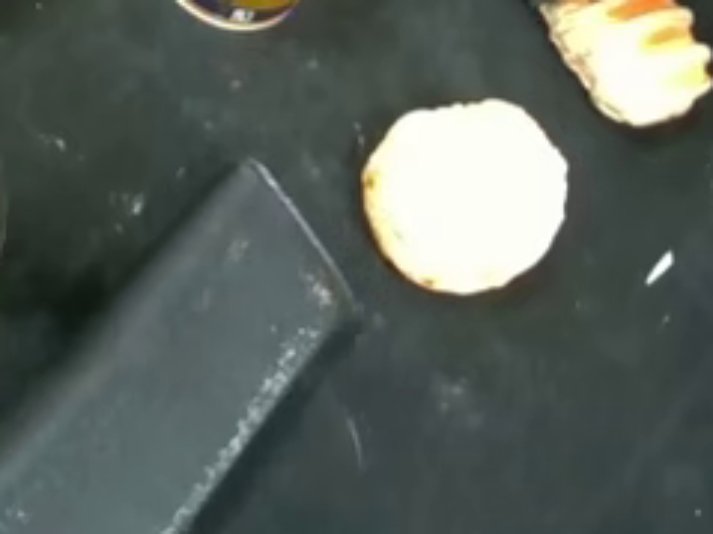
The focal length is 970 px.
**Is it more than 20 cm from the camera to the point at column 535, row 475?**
yes

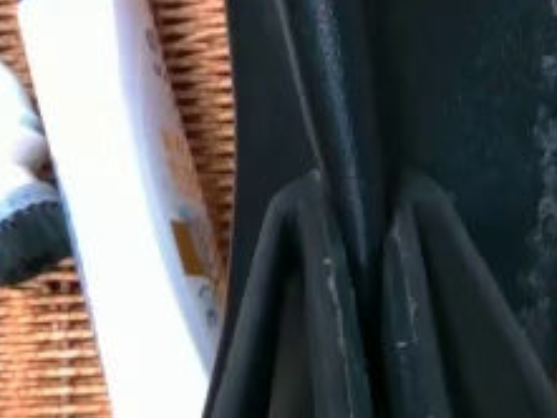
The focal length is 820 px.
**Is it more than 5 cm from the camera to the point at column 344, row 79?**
yes

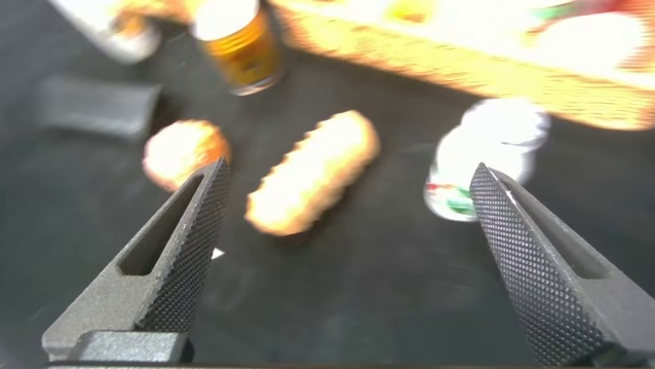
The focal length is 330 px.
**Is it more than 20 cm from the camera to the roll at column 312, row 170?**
yes

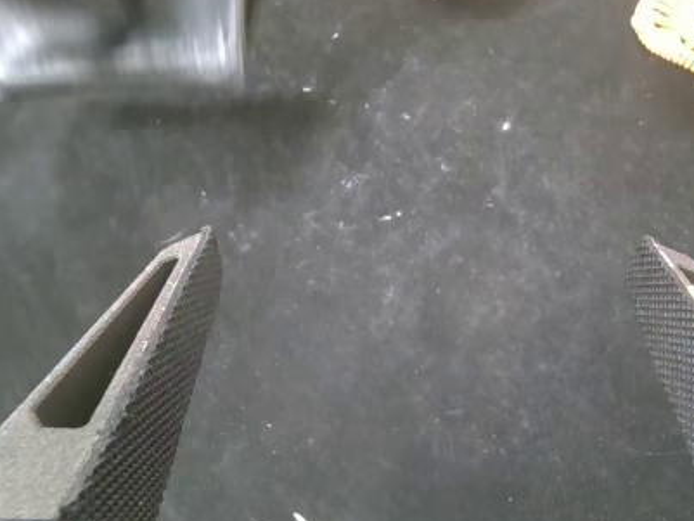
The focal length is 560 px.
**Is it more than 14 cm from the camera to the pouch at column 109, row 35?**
yes

